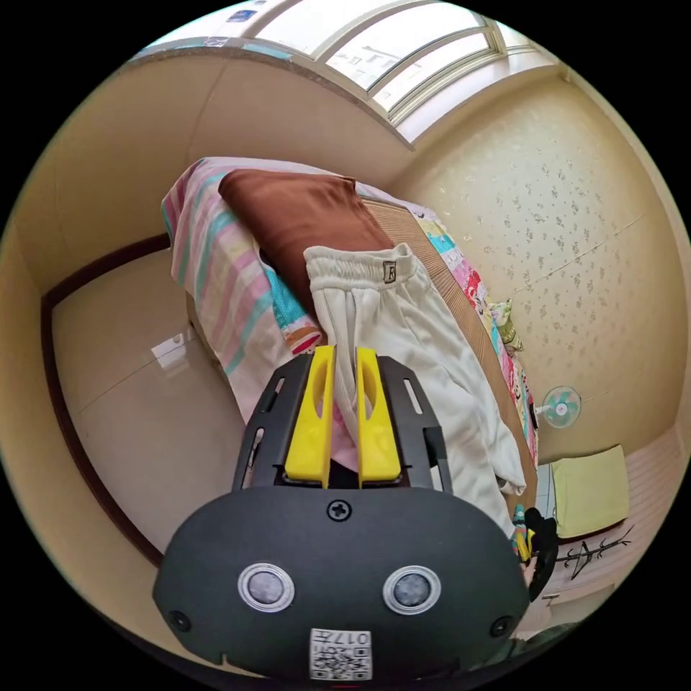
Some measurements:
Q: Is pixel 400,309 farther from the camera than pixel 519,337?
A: No
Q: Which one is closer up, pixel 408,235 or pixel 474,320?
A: Should be pixel 408,235.
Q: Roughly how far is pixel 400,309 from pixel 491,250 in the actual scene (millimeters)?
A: Just about 1708mm.
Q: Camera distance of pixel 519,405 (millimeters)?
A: 1136mm from the camera.
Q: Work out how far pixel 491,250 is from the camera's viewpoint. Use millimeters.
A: Maybe 1381mm.
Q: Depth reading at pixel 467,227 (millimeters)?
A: Roughly 1418mm from the viewpoint.
